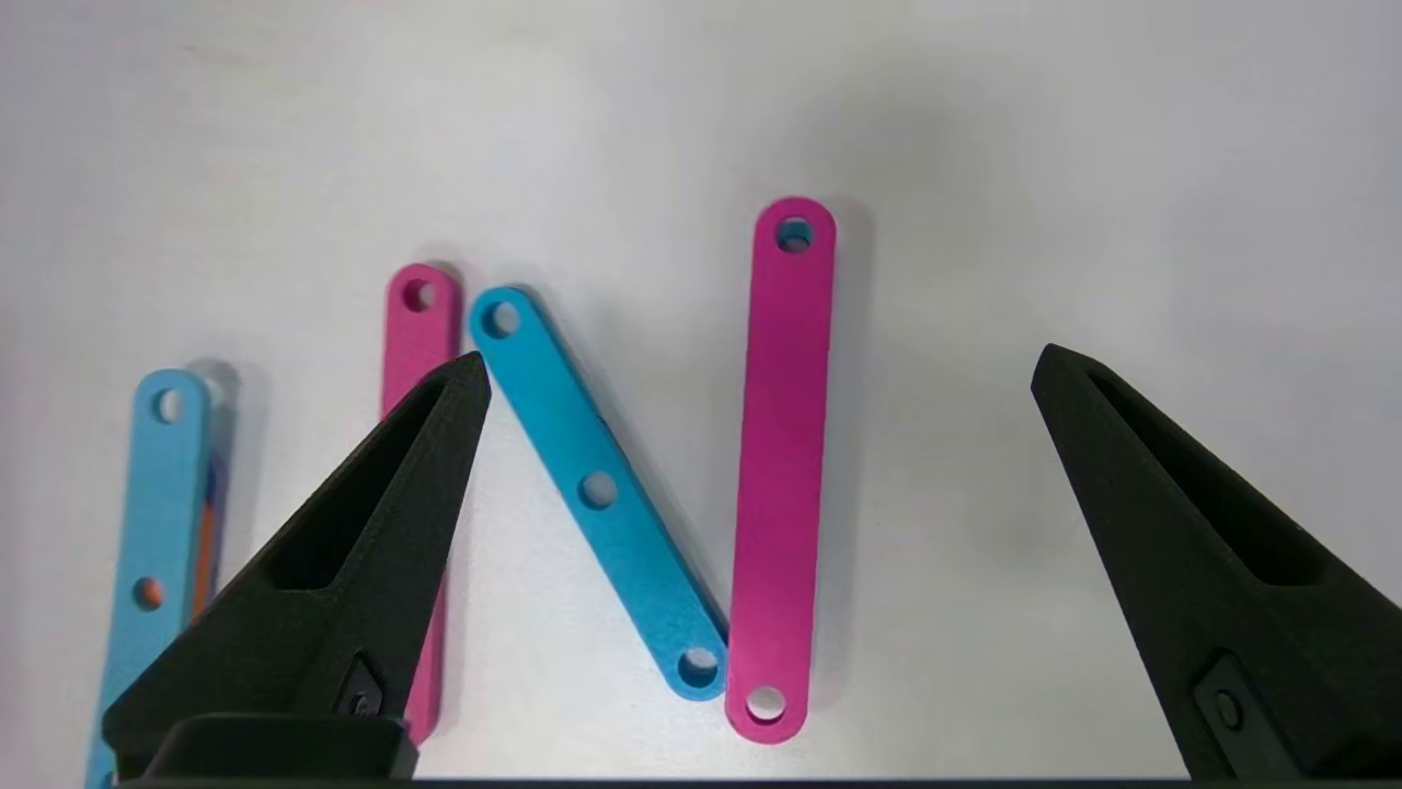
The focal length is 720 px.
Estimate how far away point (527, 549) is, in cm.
18.8
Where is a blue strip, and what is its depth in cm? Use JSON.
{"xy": [528, 363], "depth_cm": 18.3}
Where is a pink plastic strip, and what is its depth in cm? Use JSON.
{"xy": [791, 277], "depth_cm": 17.0}
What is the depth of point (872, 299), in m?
0.181
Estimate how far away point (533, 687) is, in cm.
18.7
